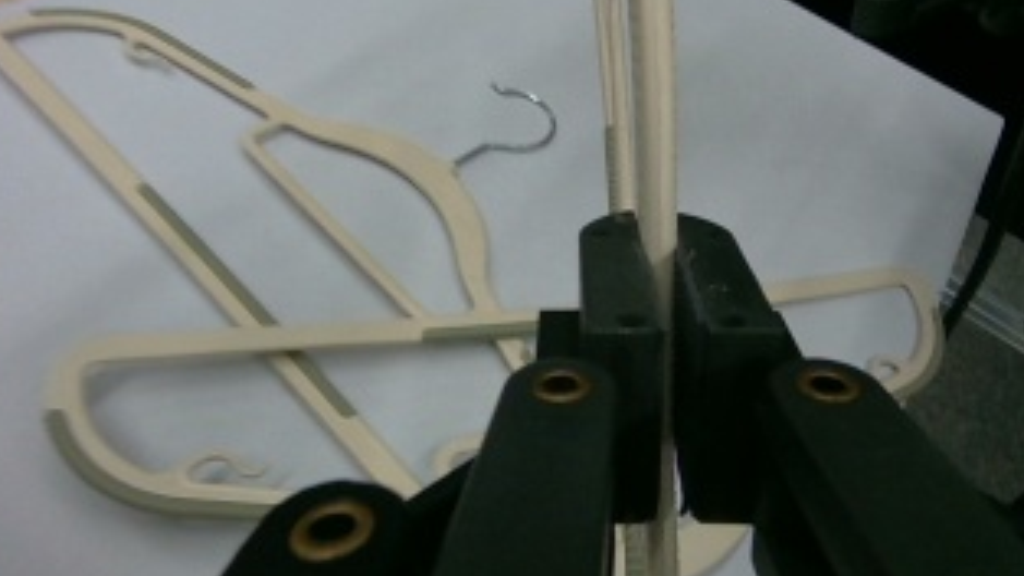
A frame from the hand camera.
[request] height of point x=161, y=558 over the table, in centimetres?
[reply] 0.0 centimetres.
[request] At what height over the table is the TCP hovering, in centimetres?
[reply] 20.2 centimetres.
